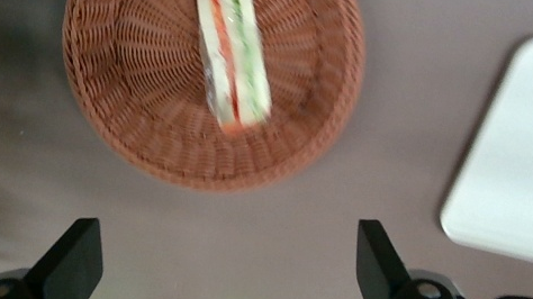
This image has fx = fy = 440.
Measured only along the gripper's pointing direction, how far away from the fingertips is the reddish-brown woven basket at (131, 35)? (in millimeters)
320 millimeters
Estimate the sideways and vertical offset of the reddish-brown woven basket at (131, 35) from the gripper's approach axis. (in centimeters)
left: 13.1 centimeters / up: 5.5 centimeters
